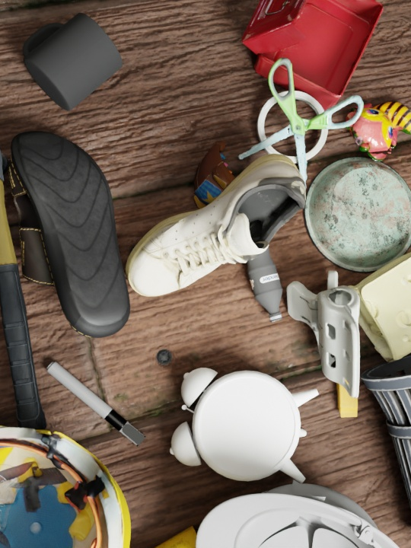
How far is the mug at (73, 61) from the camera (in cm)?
84.7
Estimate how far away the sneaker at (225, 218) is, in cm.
80.7
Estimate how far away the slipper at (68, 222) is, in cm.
81.6
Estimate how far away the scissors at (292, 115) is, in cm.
87.7
